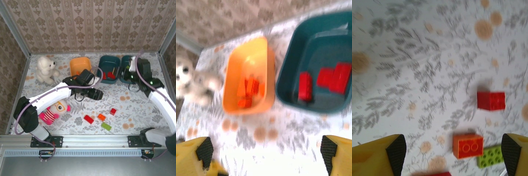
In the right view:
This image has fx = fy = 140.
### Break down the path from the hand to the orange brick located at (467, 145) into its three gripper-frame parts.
2.6 cm to the right, 11.6 cm down, 10.1 cm forward.

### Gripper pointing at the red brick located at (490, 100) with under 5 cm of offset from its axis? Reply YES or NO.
NO.

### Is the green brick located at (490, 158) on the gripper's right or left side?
Right.

